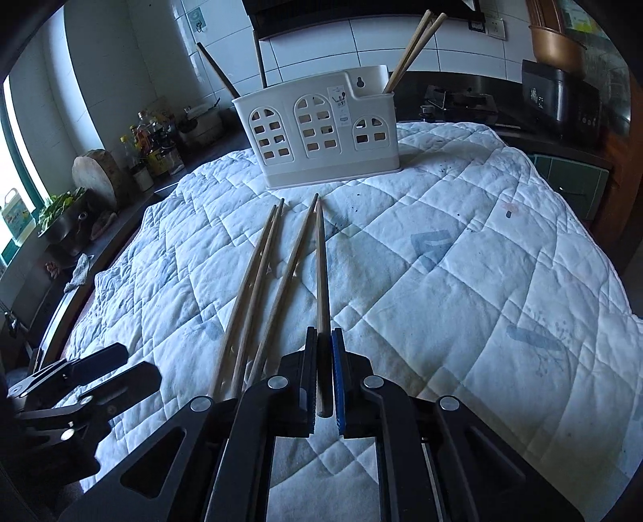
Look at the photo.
I'm wondering how far the surface at (328,255) is from the utensil holder at pixel (318,133).
159 millimeters
I'm wondering how far the chopsticks at pixel (289,265) is from the surface at (205,365).
108 millimeters
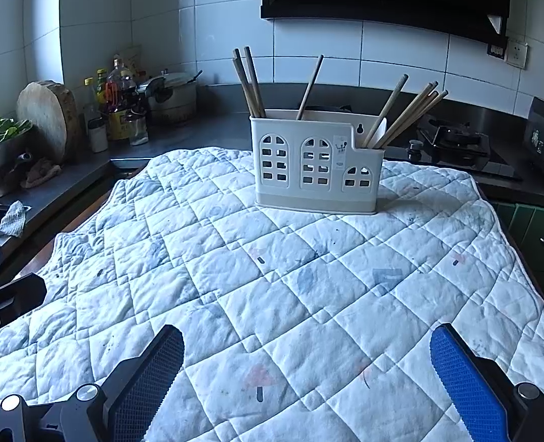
I'm wondering how far the quilted cloth at pixel (295,301) is from the gas hob at pixel (452,144).
773 millimeters
I'm wondering how far the white utensil holder at pixel (316,164) is from the surface at (475,379).
394 millimeters
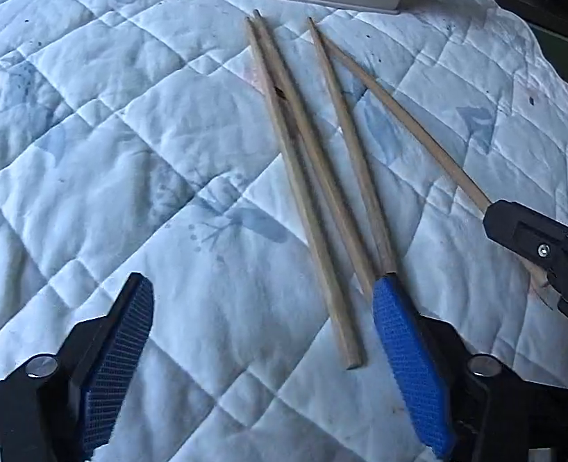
I'm wondering how far the surface at (311,154) is from the surface at (389,83).
110 millimeters
I'm wondering how far the surface at (356,291) is from the surface at (287,326).
37 millimeters
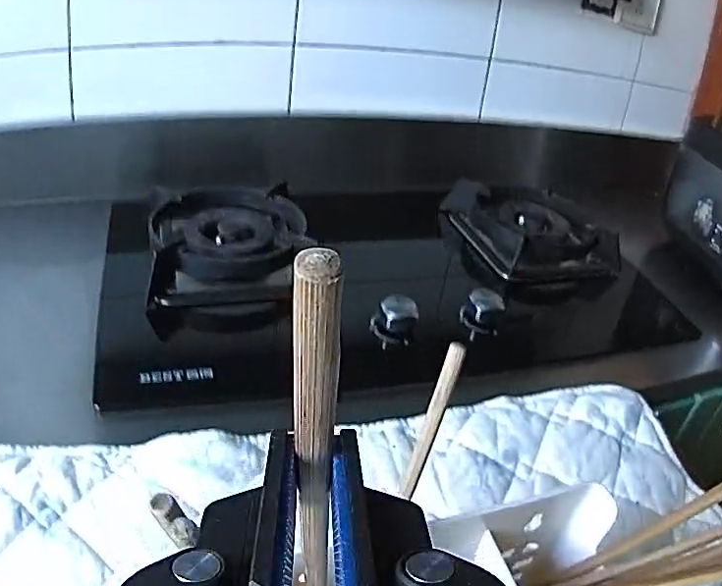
I'm wondering how far the upright chopstick at pixel (315,367) is from the surface at (614,206).
1081 millimeters
I'm wondering how far the surface at (412,186) is from the surface at (130,358).
587 millimeters
